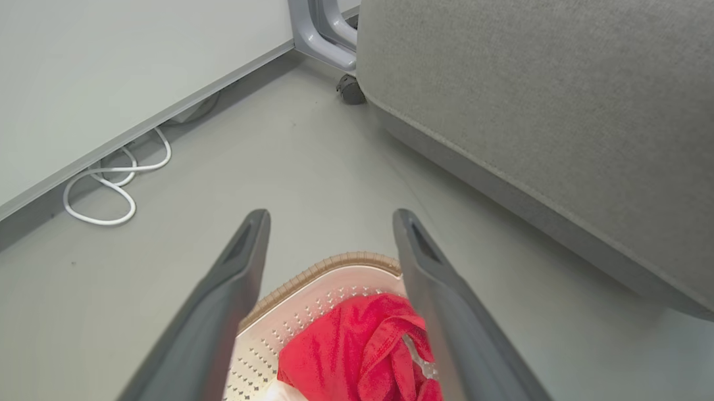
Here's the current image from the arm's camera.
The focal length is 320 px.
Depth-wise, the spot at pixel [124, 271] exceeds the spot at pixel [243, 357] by 0.163 m.
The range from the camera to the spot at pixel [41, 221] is 0.498 m.
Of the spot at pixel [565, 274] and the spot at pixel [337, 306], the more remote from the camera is the spot at pixel [565, 274].
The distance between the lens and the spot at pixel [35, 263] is 0.457 m.
